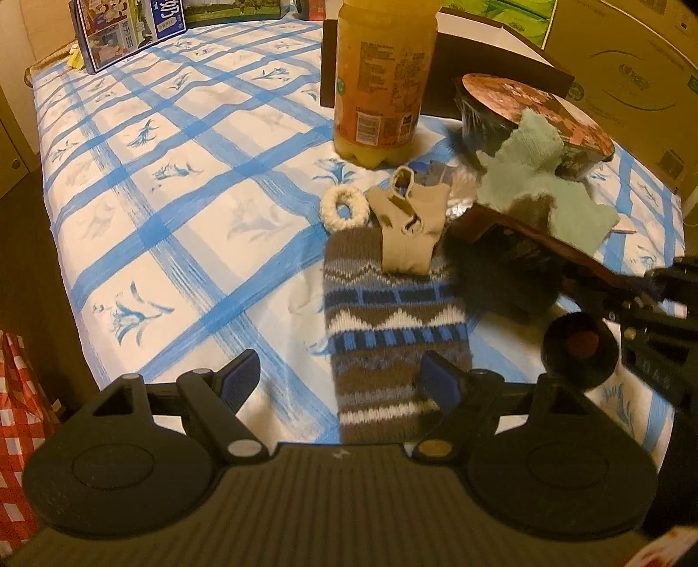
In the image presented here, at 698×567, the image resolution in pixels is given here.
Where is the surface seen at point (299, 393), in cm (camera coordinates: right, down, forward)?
(-2.6, 7.2, 19.0)

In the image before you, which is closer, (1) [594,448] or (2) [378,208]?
(1) [594,448]

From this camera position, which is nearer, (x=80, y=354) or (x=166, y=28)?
(x=80, y=354)

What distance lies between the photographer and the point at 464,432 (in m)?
0.064

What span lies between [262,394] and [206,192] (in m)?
0.189

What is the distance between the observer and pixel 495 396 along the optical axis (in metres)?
0.079

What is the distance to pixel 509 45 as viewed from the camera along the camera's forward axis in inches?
16.57

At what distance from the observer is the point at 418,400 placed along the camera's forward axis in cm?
17.2

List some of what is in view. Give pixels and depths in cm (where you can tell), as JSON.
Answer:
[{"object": "blue-and-white carton", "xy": [130, 31]}, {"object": "juice bottle", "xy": [384, 78], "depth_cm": 23.0}]

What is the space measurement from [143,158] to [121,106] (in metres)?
0.202

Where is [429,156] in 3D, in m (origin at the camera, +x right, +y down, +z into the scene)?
(0.096, -0.131, 0.329)

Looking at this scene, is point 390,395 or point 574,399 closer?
point 574,399

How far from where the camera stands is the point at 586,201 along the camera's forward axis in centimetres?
26.2

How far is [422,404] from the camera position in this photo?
17.1 cm

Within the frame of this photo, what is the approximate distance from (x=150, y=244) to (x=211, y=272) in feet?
0.226

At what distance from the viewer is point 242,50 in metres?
0.487

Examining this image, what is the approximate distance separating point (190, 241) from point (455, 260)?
0.674ft

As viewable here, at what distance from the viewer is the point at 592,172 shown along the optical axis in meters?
0.362
